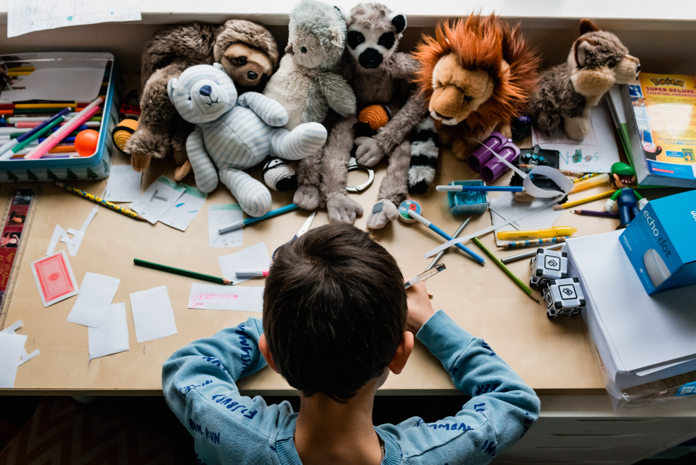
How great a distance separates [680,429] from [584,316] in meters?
0.34

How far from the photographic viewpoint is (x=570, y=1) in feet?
3.18

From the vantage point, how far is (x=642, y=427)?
0.88 metres

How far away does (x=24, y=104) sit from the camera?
3.27ft

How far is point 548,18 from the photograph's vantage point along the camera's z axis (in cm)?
95

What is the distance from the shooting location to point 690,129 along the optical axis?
3.13 ft

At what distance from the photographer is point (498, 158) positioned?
3.09ft

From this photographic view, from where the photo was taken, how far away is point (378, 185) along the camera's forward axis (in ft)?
3.17

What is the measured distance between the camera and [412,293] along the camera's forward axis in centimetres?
82

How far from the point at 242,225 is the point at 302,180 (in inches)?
6.5

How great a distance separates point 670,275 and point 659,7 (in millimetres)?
643

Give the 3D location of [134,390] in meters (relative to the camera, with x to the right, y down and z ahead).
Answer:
(-0.38, 0.28, 0.76)

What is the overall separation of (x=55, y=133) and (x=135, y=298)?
43cm

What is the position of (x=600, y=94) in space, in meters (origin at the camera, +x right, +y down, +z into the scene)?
(0.56, -0.30, 0.94)

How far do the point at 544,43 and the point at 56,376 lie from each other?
125cm

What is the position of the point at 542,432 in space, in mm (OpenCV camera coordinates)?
(397, 406, 871)

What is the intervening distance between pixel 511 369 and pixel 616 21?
80 cm

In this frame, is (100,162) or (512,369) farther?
(100,162)

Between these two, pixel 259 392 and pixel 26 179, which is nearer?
pixel 259 392

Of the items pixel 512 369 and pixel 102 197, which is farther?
pixel 102 197

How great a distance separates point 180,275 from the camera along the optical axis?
2.84ft
